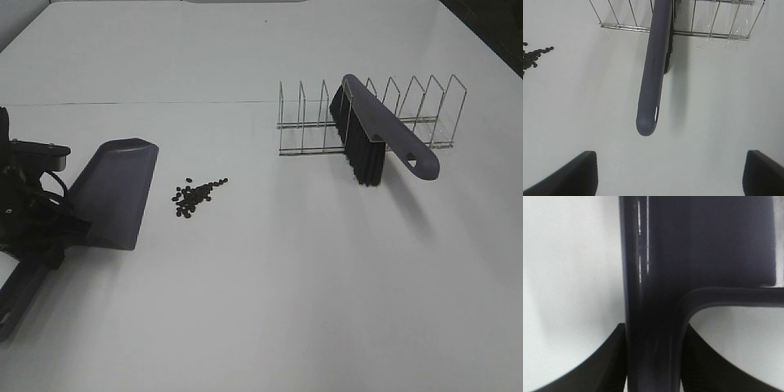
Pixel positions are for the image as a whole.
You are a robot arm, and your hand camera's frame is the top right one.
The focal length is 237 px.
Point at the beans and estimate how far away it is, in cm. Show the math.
Pixel: (530, 56)
Endpoints: (524, 49), (537, 65)
Apparent span = √((537 − 524)² + (65 − 49)²) = 21 px
Real span ≈ 4.4 cm
Depth = focal length × real span / apparent span = 237 × 4.4 / 21 = 49.7 cm
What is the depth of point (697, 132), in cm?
43.9
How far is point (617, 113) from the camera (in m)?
0.451
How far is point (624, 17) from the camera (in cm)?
49.0
